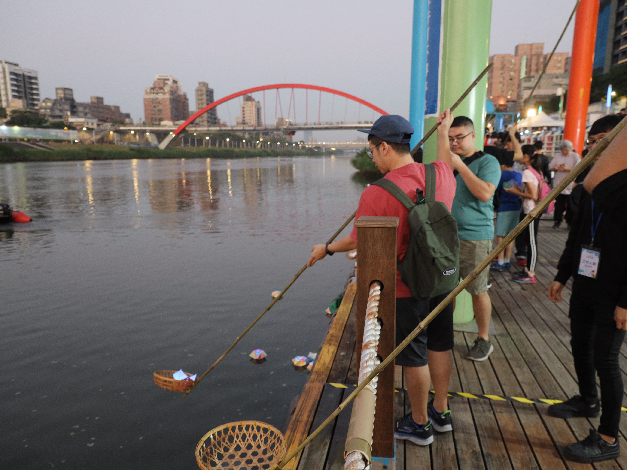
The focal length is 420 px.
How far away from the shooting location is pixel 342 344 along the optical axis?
3816 mm

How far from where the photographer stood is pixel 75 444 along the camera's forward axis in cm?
392

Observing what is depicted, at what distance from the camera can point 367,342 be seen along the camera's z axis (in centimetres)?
144

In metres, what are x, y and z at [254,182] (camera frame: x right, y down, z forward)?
(-4.70, -4.26, 33.77)

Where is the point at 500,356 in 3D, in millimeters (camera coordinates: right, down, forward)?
(1540, 1002, 3398)

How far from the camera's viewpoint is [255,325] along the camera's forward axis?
254 inches

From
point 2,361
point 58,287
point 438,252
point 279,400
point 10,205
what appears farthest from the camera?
point 10,205

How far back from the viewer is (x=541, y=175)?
5967mm

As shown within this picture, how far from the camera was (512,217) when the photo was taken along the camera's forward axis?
5.76 meters

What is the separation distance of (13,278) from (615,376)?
10321 millimetres

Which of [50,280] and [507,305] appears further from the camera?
[50,280]

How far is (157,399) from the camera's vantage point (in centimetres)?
460

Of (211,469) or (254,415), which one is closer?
(211,469)

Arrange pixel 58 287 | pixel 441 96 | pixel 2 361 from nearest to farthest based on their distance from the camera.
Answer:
1. pixel 441 96
2. pixel 2 361
3. pixel 58 287

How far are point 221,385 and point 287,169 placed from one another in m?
53.4

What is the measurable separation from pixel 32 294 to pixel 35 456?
4.94 metres

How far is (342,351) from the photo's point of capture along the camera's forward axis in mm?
3661

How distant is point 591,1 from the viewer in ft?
41.7

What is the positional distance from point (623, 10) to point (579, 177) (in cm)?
8896

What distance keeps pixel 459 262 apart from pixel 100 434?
144 inches

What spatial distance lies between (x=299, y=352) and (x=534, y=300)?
2.95 meters

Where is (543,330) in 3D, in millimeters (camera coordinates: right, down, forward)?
(2186, 909, 3914)

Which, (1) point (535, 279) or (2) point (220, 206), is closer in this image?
(1) point (535, 279)
